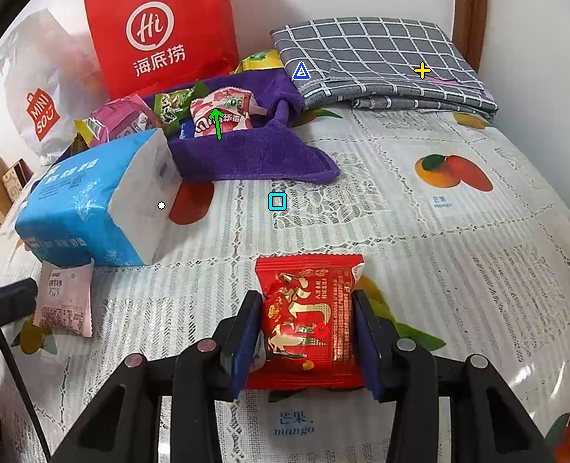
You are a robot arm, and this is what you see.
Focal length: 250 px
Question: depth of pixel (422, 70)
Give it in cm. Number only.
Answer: 29.1

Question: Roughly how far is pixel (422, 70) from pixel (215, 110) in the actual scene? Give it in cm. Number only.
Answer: 32.2

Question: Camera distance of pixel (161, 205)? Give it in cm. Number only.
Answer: 17.0

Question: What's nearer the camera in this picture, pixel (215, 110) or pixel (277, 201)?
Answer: pixel (277, 201)

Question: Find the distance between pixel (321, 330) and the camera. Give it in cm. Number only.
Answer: 9.2

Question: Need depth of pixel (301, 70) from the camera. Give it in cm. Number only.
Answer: 26.4

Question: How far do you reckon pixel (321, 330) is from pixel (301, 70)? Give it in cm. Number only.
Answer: 29.2

